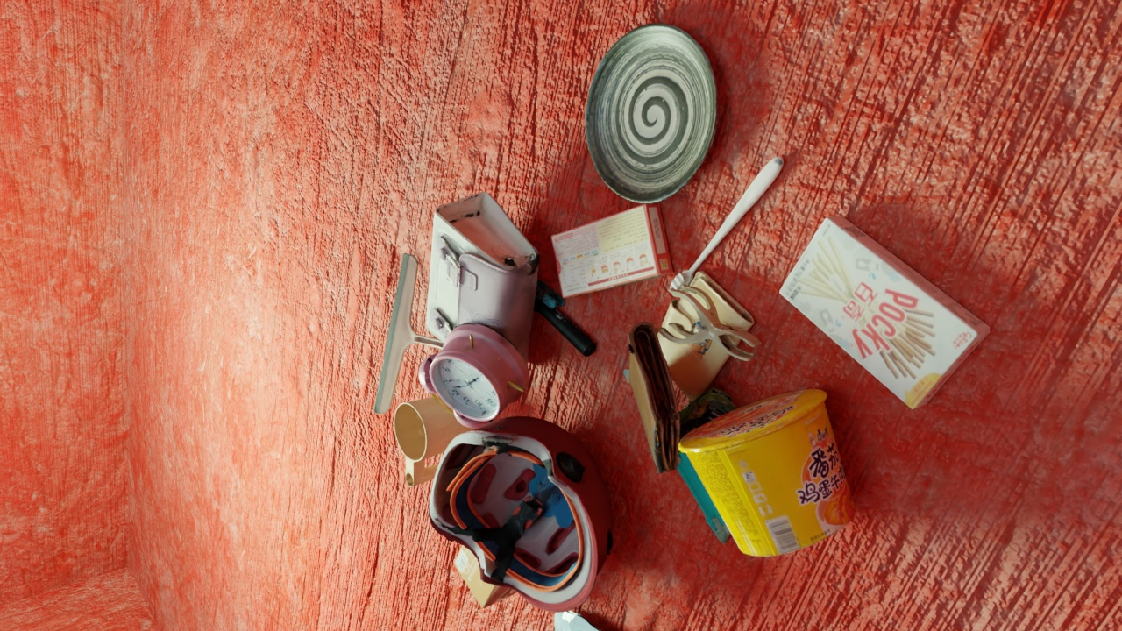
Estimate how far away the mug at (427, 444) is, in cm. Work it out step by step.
Opposite edges: (455, 418), (405, 481)
Physical span across the view: about 11.5 cm
Apparent span = sqrt((455 - 405)^2 + (481 - 418)^2) = 80 px
Focal length: about 800 px
Depth = focal length * physical span / apparent span = 800 * 11.5 / 80 = 115.0 cm
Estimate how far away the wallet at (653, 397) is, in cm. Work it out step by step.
Opposite edges: (634, 327), (676, 467)
Physical span across the view: about 14.5 cm
Apparent span = sqrt((676 - 634)^2 + (467 - 327)^2) = 146 px
Depth = focal length * physical span / apparent span = 800 * 14.5 / 146 = 79.5 cm
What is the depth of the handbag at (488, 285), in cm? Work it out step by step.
Opposite edges: (440, 206), (525, 357)
Physical span across the view: about 21.6 cm
Apparent span = sqrt((525 - 440)^2 + (357 - 206)^2) = 173 px
Depth = focal length * physical span / apparent span = 800 * 21.6 / 173 = 99.9 cm
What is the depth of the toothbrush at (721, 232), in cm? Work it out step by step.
Opposite edges: (781, 157), (675, 289)
Physical span across the view: about 16.5 cm
Apparent span = sqrt((781 - 675)^2 + (289 - 157)^2) = 169 px
Depth = focal length * physical span / apparent span = 800 * 16.5 / 169 = 78.1 cm
